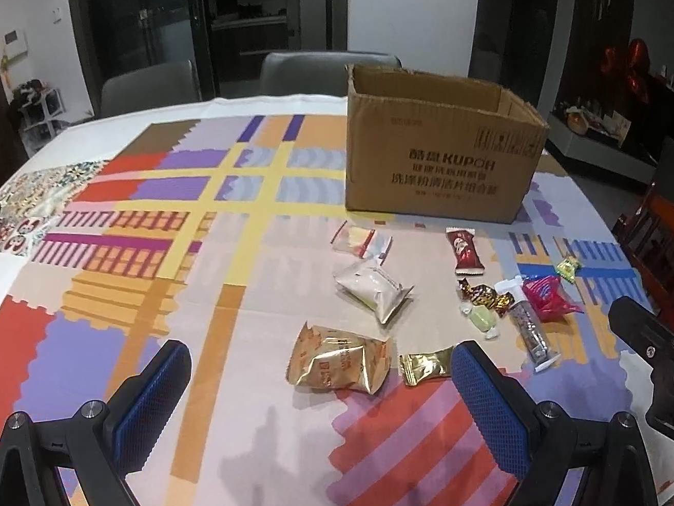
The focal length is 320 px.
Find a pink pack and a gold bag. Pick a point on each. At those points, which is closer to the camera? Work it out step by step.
Pink pack: at (547, 297), depth ≈ 25.1 cm
Gold bag: at (339, 358), depth ≈ 21.8 cm
Comparison: 21.8 < 25.1
Closer to the camera: gold bag
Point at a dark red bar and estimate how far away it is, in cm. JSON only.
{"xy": [464, 252], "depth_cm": 31.4}
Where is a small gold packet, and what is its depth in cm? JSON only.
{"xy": [427, 366], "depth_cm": 23.6}
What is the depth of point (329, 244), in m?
0.35
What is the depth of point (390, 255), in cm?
33.6
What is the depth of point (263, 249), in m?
0.34
